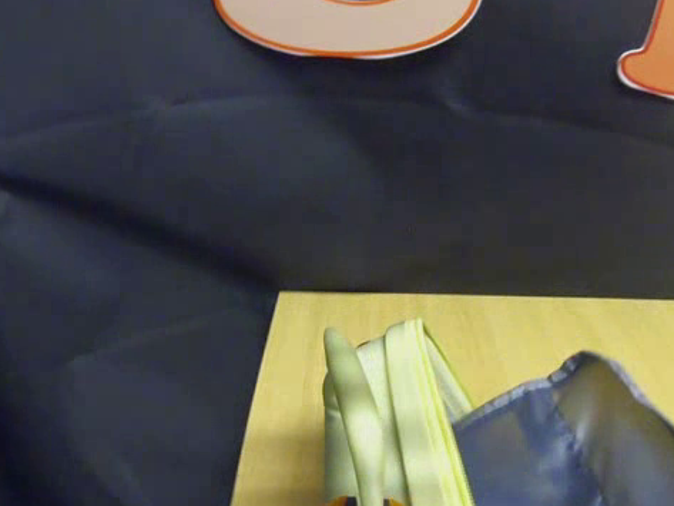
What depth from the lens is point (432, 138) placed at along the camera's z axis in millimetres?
540

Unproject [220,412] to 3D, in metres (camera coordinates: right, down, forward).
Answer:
(-0.210, 0.311, 0.734)

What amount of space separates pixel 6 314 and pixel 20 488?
0.326 meters

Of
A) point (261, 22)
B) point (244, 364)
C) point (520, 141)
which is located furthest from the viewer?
point (244, 364)

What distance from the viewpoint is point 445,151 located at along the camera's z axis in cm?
55.0

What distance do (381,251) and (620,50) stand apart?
1.474 feet

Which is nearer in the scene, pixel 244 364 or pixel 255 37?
pixel 255 37

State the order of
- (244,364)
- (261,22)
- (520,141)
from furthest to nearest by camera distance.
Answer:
(244,364) → (520,141) → (261,22)

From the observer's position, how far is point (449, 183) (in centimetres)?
57.6

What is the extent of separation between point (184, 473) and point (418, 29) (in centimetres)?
89.2

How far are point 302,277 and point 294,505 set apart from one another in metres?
0.371

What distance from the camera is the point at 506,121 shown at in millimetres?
520

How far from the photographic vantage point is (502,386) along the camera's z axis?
488 millimetres

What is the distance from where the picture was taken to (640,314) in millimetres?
624

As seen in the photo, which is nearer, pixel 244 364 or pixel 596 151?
pixel 596 151

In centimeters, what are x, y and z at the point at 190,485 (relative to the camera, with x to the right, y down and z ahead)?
(-30.0, 50.5, 75.4)

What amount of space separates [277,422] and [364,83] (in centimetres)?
43.5

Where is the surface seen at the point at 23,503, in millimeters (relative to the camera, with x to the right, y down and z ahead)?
(-531, 435, 506)

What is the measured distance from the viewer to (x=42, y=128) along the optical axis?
0.480m

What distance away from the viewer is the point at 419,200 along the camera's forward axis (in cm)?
59.1

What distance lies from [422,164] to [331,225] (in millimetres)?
151

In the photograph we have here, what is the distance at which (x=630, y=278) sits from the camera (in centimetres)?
64.4

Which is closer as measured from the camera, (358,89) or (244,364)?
(358,89)
